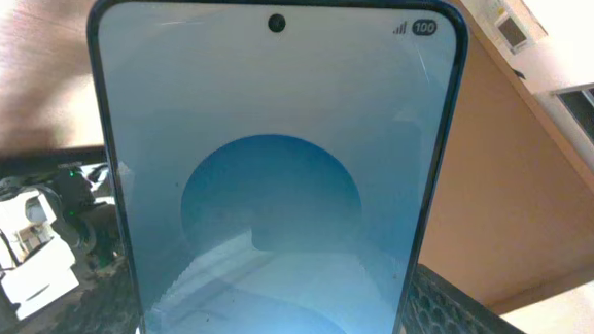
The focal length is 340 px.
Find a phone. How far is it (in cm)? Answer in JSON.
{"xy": [278, 94], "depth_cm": 6.9}
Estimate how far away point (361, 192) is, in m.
0.077
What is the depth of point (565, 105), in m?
0.713
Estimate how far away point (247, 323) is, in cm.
9.1
